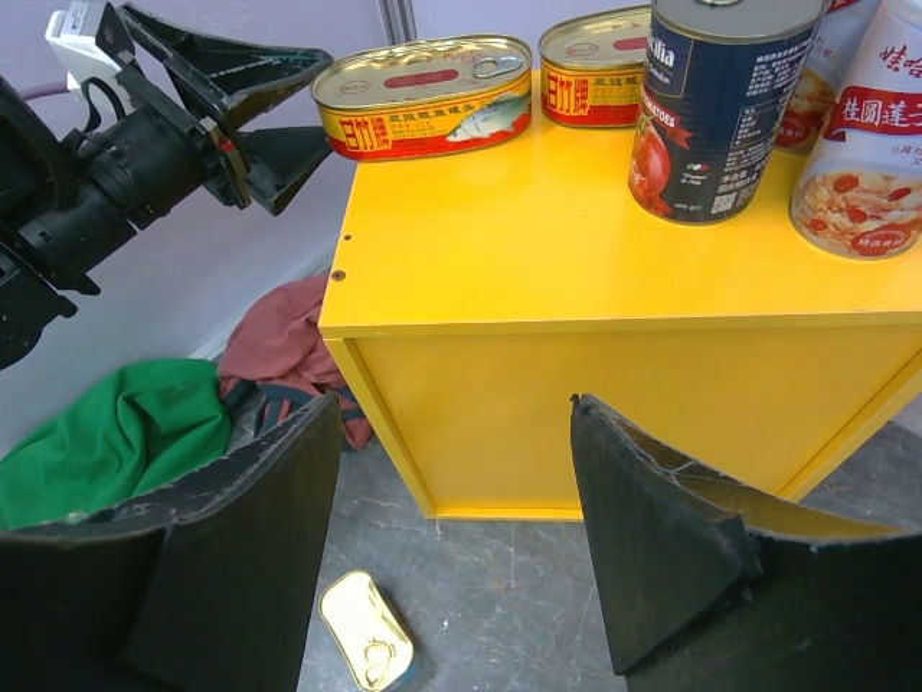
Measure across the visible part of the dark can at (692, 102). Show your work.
Physical span ≈ 6.7 cm
Opposite edges: (641, 96), (782, 115)
Apparent span = √((782 - 641)² + (115 - 96)²) = 142 px
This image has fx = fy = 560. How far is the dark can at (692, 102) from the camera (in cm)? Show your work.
Depth = focal length × physical span / apparent span = 560 × 6.7 / 142 = 26.4 cm
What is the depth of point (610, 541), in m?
0.111
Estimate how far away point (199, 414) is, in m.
0.650
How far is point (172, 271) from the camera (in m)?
0.741
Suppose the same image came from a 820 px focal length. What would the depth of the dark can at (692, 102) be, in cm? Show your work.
Depth = focal length × physical span / apparent span = 820 × 6.7 / 142 = 38.7 cm
